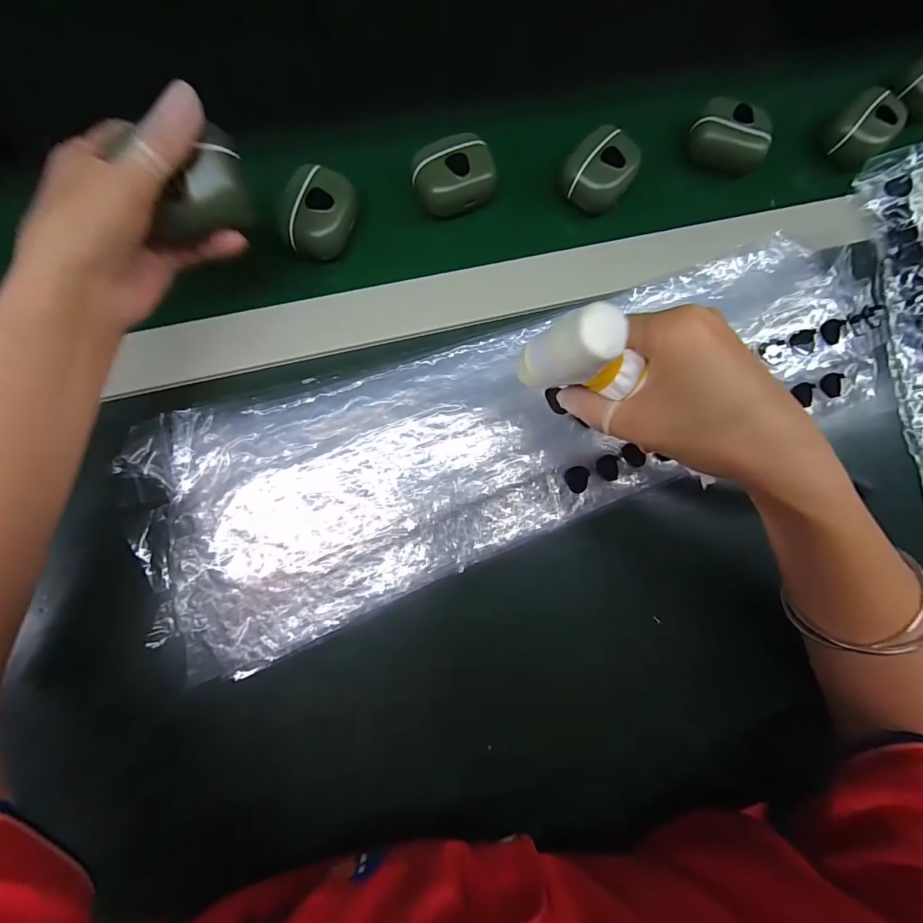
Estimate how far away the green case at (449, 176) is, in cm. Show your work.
Edges: (411, 175), (497, 175)
Physical size ≈ 6.2 cm
Apparent size = 497 - 411 = 86 px
Focal length ≈ 400 px
Depth = focal length · physical size / apparent size = 400 · 6.2 / 86 = 28.8 cm
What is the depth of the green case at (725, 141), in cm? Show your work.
Edges: (687, 137), (773, 137)
Physical size ≈ 6.6 cm
Apparent size = 773 - 687 = 86 px
Depth = focal length · physical size / apparent size = 400 · 6.6 / 86 = 30.7 cm
